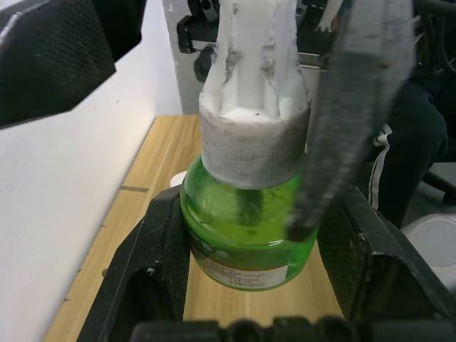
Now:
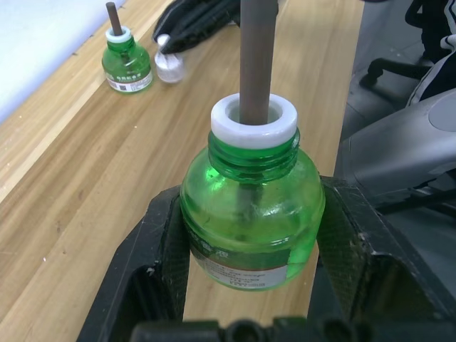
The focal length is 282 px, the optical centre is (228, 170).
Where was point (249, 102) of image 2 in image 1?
moved
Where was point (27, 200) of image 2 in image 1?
out of view
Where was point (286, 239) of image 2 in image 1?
moved
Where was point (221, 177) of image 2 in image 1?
moved
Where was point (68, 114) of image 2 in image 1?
out of view
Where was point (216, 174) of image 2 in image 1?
moved
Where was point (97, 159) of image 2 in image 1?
out of view
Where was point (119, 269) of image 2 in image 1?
on the gripper
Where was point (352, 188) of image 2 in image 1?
on the gripper
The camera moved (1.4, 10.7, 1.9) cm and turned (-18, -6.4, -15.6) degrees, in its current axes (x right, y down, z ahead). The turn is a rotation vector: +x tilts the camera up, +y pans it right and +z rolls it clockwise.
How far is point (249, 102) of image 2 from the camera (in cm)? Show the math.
Match in image 1: it moved, so can't triangulate
Depth by eye ~ 6.5 cm
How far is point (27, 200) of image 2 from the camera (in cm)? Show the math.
Match in image 1: out of view, so can't triangulate
Depth by eye ~ 22.3 cm
